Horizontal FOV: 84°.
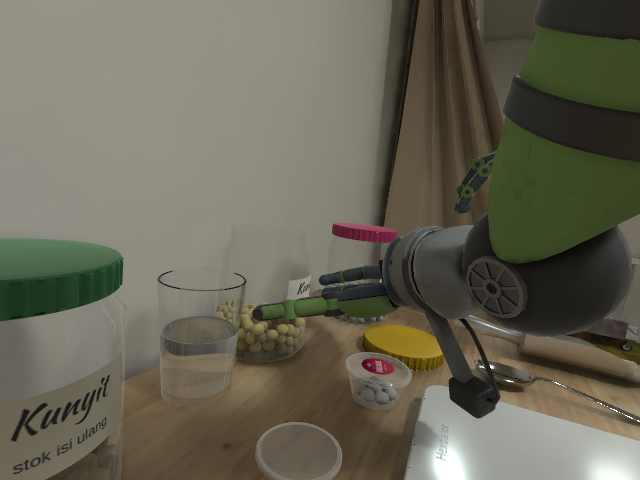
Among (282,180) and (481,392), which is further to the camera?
(282,180)

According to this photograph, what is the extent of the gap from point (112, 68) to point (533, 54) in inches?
11.51

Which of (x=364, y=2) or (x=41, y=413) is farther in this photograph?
(x=364, y=2)

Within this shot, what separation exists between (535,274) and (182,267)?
0.328m

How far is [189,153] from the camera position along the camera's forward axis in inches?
14.38

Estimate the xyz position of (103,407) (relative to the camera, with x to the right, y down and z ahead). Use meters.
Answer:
(-0.106, 0.082, 0.174)

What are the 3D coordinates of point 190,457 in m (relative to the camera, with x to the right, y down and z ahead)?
(-0.086, 0.145, 0.237)

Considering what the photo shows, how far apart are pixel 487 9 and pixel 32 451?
3.717 meters

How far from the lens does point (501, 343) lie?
50.1 cm

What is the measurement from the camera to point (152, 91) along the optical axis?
0.316 m

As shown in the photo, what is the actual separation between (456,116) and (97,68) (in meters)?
0.809

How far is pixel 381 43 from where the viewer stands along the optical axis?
0.835 metres

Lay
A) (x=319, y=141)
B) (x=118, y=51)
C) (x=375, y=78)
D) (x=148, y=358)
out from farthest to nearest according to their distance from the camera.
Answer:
(x=375, y=78) > (x=319, y=141) > (x=148, y=358) > (x=118, y=51)

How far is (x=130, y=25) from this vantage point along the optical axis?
0.289m

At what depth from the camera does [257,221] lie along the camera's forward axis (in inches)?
19.37

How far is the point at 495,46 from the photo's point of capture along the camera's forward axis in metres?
3.442

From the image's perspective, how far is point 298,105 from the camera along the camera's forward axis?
54.3 cm

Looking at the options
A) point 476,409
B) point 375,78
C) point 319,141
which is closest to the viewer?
point 476,409

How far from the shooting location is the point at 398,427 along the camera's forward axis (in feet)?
0.957

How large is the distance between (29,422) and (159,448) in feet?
0.392

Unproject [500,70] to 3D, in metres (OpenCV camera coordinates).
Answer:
(1.744, -1.637, 3.439)

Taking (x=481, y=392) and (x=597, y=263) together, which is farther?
(x=481, y=392)

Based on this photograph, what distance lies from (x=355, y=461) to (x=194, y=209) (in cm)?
28.1
